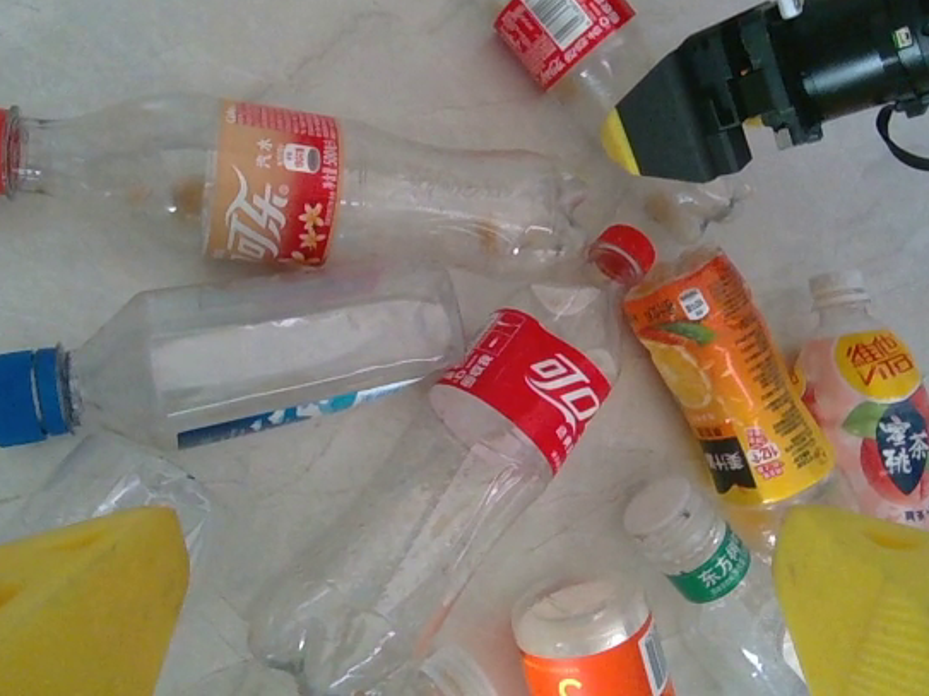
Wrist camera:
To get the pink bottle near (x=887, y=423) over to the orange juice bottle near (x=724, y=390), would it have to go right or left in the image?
left

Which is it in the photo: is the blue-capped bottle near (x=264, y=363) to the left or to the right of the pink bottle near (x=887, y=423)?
left

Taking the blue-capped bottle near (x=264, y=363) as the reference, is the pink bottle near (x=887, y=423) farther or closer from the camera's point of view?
farther

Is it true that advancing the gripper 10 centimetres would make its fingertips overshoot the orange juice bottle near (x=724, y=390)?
No

